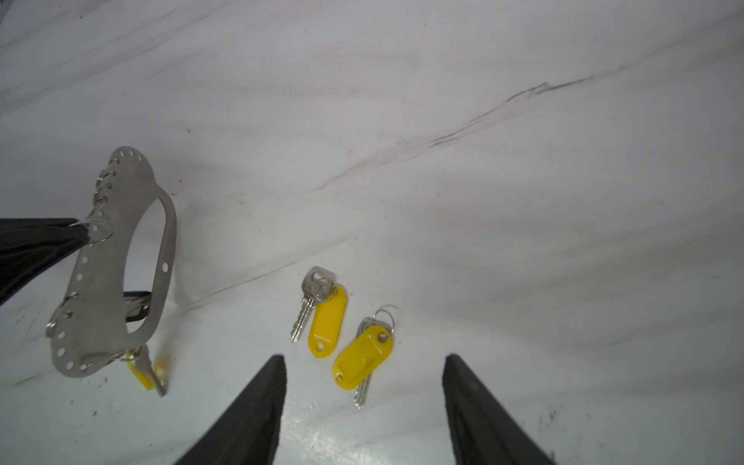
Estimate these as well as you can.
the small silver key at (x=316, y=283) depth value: 20.5 cm
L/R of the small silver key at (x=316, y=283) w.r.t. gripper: Left
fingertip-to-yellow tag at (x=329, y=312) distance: 10.5 cm
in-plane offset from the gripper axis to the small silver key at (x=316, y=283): Left by 3.5 cm, down by 4.6 cm
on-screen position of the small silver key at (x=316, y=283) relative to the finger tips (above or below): Above
